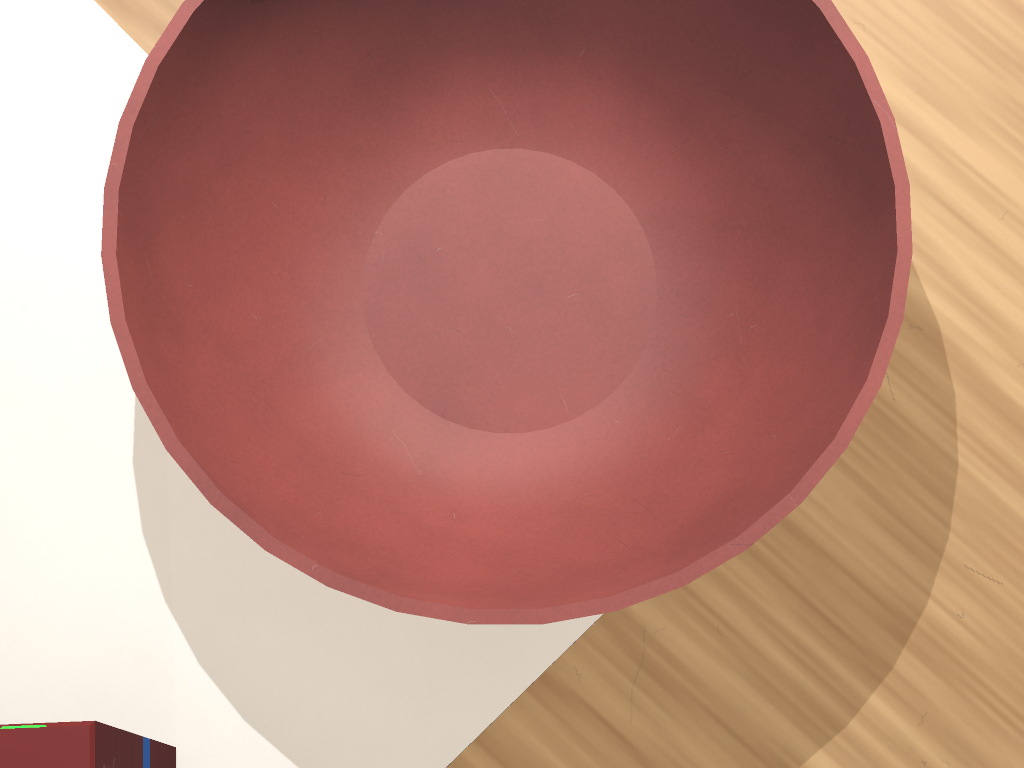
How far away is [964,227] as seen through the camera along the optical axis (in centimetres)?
48.6

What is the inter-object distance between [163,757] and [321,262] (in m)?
0.114

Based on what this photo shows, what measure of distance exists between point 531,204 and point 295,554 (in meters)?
0.111

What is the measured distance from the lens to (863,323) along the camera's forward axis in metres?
0.434

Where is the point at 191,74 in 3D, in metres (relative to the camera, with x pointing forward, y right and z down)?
(0.447, -0.067, -0.064)

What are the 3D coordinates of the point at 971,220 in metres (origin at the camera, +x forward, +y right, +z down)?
(0.486, 0.104, -0.037)

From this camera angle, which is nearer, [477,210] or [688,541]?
[688,541]

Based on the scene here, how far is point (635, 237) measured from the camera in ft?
1.577

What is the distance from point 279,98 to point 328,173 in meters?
0.021

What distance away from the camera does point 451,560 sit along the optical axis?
0.441 m

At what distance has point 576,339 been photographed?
476mm

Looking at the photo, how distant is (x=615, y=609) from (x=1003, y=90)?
0.547 feet

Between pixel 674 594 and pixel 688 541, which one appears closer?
pixel 688 541

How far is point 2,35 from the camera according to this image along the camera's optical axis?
1.633 feet

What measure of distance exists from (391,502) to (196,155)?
8.4 cm

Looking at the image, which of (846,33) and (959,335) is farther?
(959,335)

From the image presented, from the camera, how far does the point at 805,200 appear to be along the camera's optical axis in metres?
0.458

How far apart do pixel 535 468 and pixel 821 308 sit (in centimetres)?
7.1

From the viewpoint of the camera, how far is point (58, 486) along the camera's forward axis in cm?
47.4

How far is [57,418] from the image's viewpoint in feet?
1.567

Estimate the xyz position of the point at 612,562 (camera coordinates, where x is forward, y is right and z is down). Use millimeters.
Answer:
(435, 20, 36)
